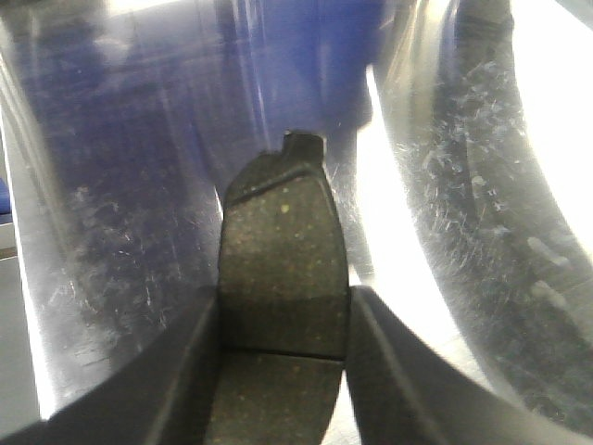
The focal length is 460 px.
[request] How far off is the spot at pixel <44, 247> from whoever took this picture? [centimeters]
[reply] Roughly 29.1 cm
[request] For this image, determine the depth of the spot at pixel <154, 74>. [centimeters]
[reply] Roughly 39.4 cm
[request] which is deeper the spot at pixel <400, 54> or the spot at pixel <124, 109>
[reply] The spot at pixel <400, 54>
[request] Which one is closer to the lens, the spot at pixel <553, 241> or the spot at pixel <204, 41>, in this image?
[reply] The spot at pixel <553, 241>
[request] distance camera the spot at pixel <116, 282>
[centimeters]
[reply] Roughly 28.4 cm
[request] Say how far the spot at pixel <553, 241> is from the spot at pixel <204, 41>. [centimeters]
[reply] Roughly 33.6 cm
